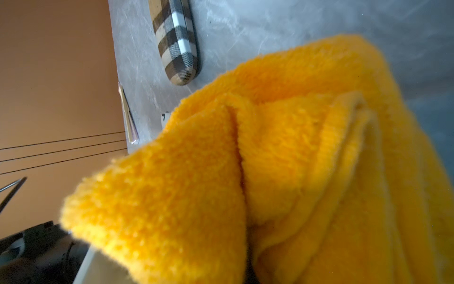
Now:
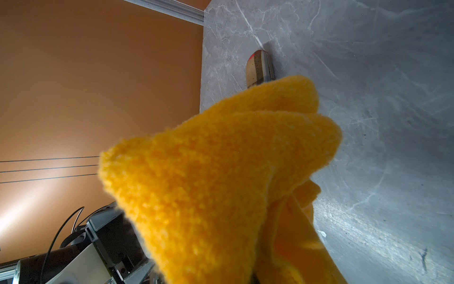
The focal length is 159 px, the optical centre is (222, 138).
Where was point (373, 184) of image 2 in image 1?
hidden
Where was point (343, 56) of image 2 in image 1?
out of view
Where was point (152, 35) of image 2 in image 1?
out of view
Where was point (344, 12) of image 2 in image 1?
out of view
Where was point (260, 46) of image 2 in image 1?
out of view
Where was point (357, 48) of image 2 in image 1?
out of view
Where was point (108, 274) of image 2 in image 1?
out of view
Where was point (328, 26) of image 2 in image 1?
out of view
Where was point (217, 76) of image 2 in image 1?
[127, 22]
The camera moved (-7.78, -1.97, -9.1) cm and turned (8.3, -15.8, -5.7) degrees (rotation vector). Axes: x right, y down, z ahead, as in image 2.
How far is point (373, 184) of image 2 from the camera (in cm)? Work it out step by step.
Match in image 1: hidden, so can't triangulate
Depth: about 20.0 cm
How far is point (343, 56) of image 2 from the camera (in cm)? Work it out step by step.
Match in image 1: out of view, so can't triangulate
Depth: about 22.8 cm
